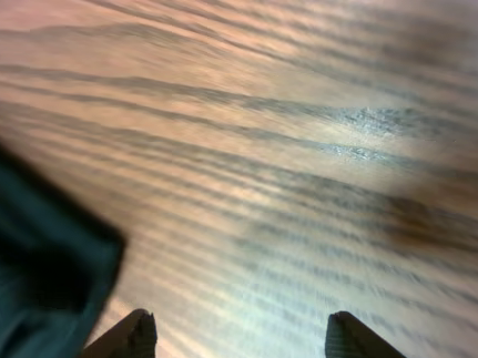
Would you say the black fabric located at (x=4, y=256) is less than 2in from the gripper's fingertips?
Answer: No.
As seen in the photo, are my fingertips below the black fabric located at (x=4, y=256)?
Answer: Yes.
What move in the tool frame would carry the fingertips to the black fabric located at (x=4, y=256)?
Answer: 4.4in left; 0.9in down; 2.7in forward.
